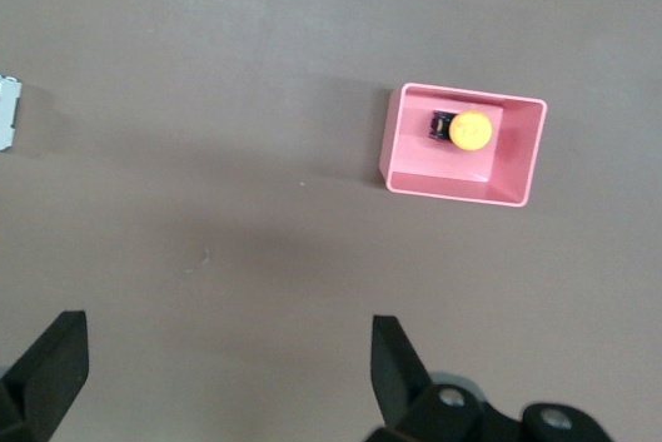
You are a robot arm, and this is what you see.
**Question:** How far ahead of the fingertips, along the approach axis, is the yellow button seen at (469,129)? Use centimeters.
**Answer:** 30.3

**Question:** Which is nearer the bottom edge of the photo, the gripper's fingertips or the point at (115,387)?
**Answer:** The point at (115,387)

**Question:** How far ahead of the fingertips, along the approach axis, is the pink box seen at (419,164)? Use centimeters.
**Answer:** 38.6

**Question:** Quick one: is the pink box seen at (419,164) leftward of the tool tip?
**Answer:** Nope

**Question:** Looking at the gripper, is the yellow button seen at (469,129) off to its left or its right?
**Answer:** right

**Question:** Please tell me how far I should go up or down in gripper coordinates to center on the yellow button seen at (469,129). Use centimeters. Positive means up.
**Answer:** 4.5

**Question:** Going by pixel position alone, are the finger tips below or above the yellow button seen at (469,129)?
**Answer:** Below

